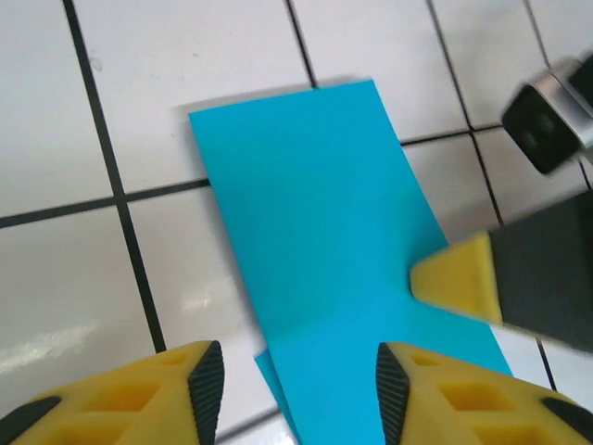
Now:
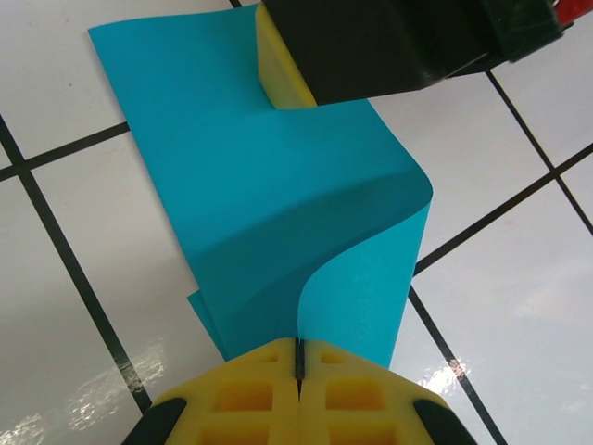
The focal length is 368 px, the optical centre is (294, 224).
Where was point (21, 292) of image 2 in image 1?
[100, 308]
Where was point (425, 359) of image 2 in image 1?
hidden
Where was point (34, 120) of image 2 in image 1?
[138, 159]
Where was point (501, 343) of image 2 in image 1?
hidden
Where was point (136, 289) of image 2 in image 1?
[192, 323]
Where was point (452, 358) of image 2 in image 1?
hidden
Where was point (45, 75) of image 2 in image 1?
[154, 122]
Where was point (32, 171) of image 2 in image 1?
[129, 205]
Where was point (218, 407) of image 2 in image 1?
on the gripper
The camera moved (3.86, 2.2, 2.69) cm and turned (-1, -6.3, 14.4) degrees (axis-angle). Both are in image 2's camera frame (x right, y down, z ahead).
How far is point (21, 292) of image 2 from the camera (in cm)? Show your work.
In image 1: (100, 308)
Lens distortion: small
With the camera's turn undone = (100, 308) rotated by (1, 6.3, -14.4) degrees = (174, 336)
Parallax in x = 174 − 21 = 153 px
Pixels from centre = 174 − 294 = -120 px
Depth = (focal length × move right − pixels from centre × move ahead) / parallax = (368 × 3.86 − (-120) × 2.69) / 153 = (1420.48 − (-322.8)) / 153 = 1743.28 / 153 = 11.4 cm
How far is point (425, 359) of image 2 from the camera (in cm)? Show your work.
In image 1: hidden, so can't triangulate
Depth by eye ≈ 13.9 cm
